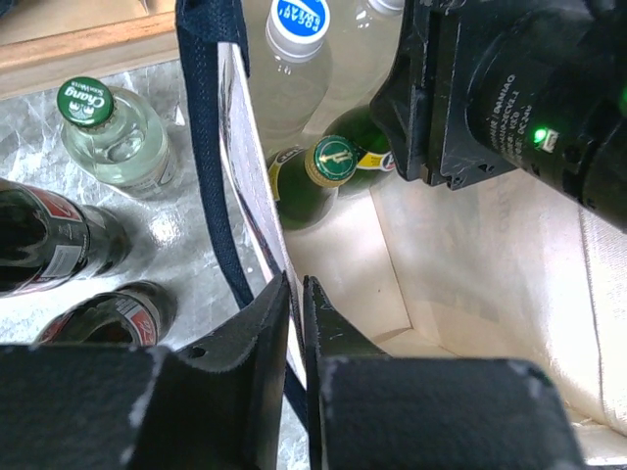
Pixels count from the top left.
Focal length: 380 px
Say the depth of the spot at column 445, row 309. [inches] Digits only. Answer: 13.4
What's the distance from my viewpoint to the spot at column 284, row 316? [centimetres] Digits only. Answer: 12.1
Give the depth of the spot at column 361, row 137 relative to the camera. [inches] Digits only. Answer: 11.2
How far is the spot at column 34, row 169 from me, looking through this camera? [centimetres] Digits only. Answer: 34.1
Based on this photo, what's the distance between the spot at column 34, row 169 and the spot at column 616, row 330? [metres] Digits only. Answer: 0.441
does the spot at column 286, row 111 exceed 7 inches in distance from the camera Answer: yes
